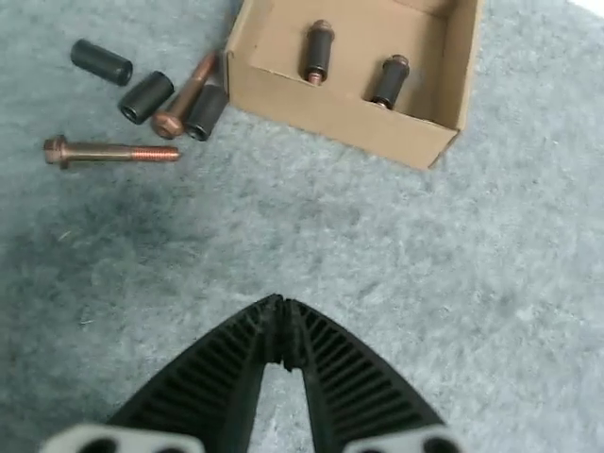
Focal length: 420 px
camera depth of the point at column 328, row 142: 299 millimetres.
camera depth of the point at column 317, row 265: 267 millimetres.
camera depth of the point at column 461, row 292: 280 millimetres.
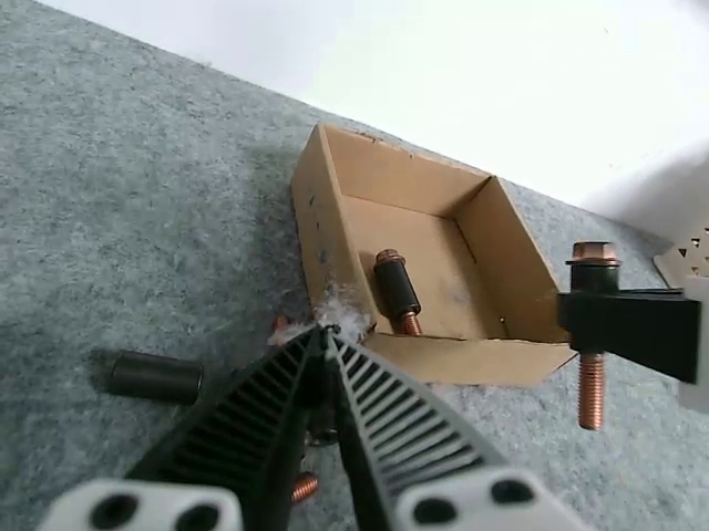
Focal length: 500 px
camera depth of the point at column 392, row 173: 359 millimetres.
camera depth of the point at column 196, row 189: 303 millimetres.
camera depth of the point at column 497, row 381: 305 millimetres.
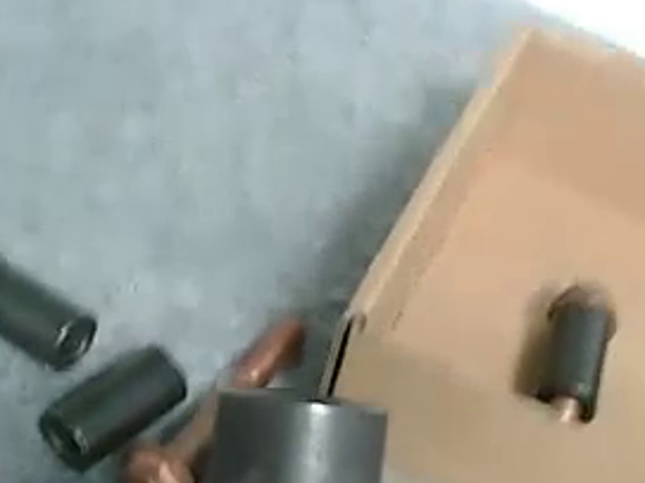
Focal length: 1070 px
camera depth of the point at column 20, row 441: 266 millimetres.
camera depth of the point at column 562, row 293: 318 millimetres.
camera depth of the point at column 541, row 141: 374 millimetres.
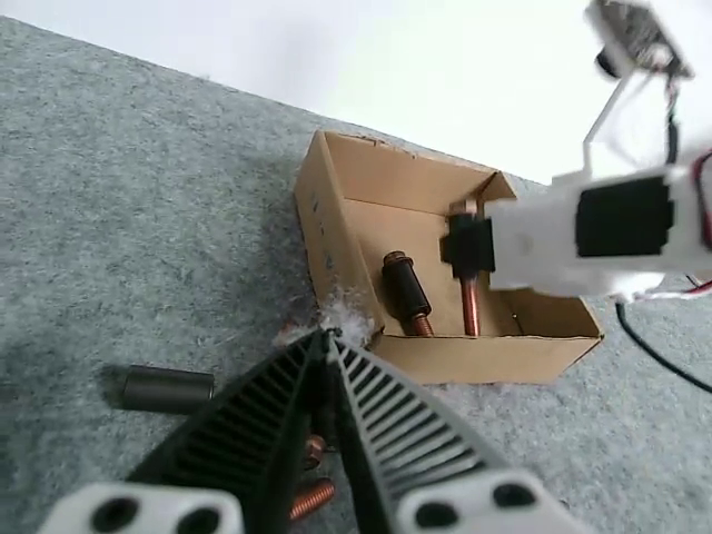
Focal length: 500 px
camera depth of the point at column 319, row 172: 305 millimetres.
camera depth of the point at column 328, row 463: 228 millimetres.
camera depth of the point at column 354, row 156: 337 millimetres.
